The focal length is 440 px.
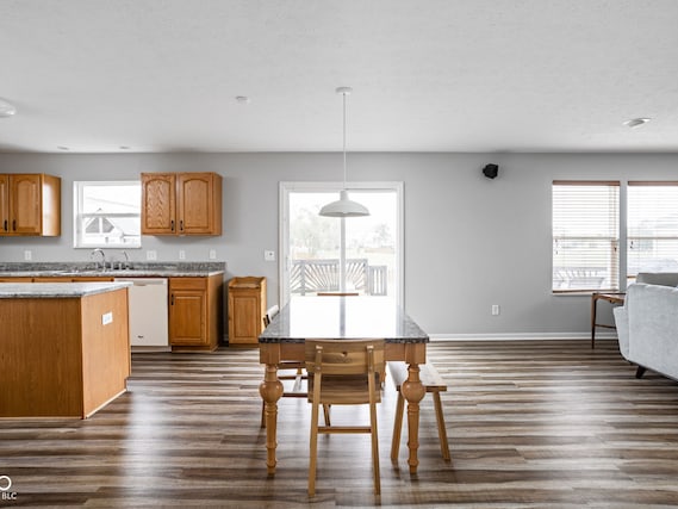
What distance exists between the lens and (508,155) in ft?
18.2

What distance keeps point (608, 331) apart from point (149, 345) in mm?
5566

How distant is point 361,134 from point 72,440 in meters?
3.60

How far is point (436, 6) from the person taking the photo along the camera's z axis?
2.16 metres

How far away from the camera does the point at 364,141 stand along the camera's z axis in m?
4.93

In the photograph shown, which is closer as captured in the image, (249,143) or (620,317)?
(620,317)

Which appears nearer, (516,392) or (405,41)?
(405,41)

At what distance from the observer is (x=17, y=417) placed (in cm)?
302

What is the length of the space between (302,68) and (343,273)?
3.10 m

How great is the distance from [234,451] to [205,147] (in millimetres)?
3743

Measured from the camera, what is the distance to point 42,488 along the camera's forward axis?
2.18m

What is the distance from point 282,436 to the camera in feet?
9.00

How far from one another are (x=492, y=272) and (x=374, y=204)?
5.69 feet

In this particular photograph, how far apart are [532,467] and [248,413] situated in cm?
186

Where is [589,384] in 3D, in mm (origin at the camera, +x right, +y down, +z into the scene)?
(2143, 1112, 3732)

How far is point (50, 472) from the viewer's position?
2.33 m

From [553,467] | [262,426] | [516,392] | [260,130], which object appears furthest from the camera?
[260,130]

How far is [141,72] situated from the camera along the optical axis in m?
2.99

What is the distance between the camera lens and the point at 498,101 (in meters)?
3.59

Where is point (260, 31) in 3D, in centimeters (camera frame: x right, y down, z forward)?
(-43, -123, 242)

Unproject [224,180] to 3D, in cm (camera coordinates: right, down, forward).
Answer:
(-145, -94, 556)

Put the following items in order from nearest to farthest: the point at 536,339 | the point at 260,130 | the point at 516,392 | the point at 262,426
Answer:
the point at 262,426 < the point at 516,392 < the point at 260,130 < the point at 536,339

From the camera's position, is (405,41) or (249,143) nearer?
(405,41)
